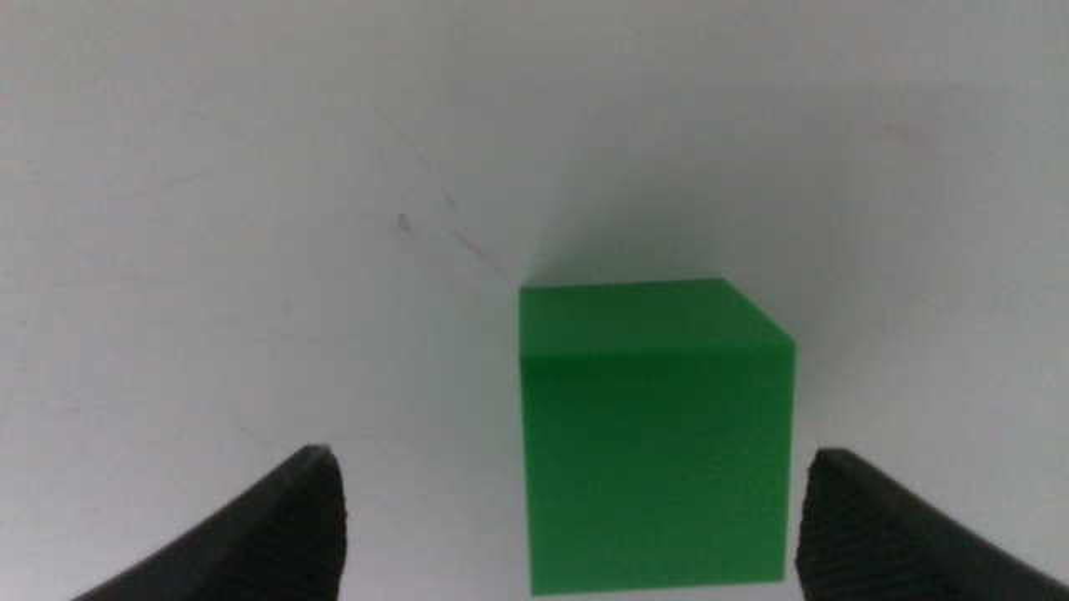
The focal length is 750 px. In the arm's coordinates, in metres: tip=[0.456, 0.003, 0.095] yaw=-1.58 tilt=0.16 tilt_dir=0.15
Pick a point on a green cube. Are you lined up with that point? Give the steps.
Green cube: pixel (632, 391)
Spot straight below the gripper: (573, 439)
Offset right in the image ≈ 0.011 m
Offset up in the image ≈ 0.010 m
Image right, in the arm's axes = (cos(yaw), sin(yaw)) = (cos(-1.58), sin(-1.58)) = (-0.009, -1.000)
Image up, in the arm's axes = (-sin(yaw), cos(yaw)) = (1.000, -0.009)
Move = offset right · image right + offset up · image up = 0.011 · (-0.009, -1.000) + 0.010 · (1.000, -0.009) = (0.010, -0.011) m
New position = tip + move = (0.456, 0.003) + (0.010, -0.011) = (0.466, -0.008) m
Distance to move = √(0.010² + (-0.011)²) = 0.015 m
Lined up (within 0.02 m)? 0.015 < 0.02, so yes
